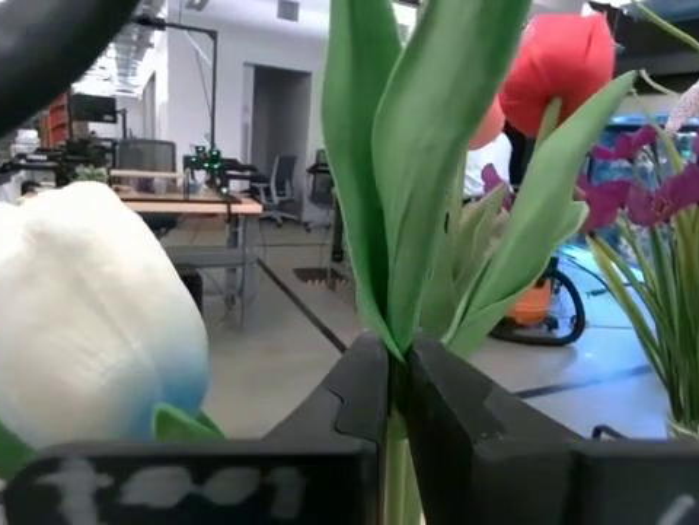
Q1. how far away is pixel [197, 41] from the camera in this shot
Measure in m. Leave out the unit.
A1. 3.68

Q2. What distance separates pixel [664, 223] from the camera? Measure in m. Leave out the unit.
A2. 0.23

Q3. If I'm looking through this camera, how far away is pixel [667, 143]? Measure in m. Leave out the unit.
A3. 0.23

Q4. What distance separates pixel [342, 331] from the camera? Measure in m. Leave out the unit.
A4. 3.27

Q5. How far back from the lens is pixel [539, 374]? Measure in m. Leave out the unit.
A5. 2.87

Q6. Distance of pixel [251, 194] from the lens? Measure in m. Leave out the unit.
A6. 3.29

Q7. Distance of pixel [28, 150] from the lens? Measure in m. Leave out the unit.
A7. 2.92

